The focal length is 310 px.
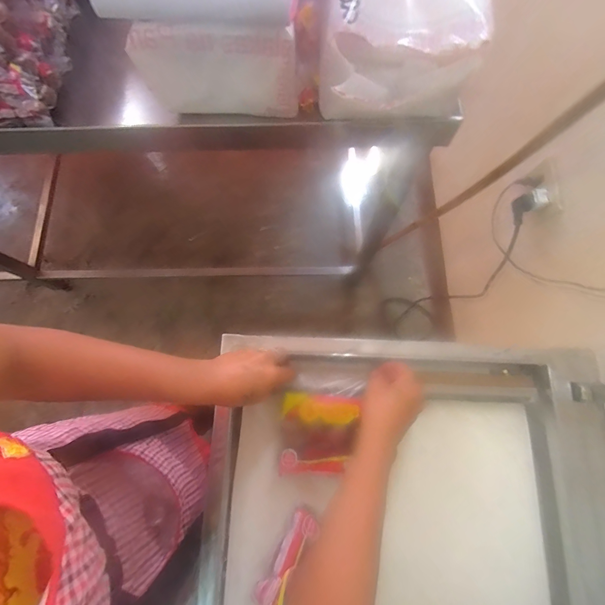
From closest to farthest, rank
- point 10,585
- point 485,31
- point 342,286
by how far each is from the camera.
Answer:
1. point 10,585
2. point 485,31
3. point 342,286

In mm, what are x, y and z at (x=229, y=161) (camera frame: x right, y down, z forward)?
(-312, -603, 1346)

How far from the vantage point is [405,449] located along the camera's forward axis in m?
0.457

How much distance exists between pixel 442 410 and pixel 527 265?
437 mm

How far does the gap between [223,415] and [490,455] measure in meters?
0.380

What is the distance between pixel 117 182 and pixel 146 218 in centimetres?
17.2

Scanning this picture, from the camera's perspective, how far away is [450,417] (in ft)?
1.504

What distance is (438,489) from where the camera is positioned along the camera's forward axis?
1.432 feet

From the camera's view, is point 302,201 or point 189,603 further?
point 302,201

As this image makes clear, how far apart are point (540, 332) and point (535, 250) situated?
179mm

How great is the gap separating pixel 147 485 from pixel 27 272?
1.019 m

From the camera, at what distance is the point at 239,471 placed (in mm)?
438

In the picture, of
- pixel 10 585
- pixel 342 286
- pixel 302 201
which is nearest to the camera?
pixel 10 585

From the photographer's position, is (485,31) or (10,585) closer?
(10,585)

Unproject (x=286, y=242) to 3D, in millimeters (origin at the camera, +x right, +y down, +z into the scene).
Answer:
(-66, -238, 1253)

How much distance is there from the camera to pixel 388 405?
14.17 inches

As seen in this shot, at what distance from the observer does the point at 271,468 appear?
42.4 centimetres

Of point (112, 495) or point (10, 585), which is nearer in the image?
point (10, 585)

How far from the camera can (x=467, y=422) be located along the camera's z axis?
1.498 ft

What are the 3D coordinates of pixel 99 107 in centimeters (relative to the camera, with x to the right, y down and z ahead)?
(-33.1, -31.7, 51.1)

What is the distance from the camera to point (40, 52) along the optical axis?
0.434 metres

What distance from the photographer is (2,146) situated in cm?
46.6

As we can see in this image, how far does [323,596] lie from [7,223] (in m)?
1.687
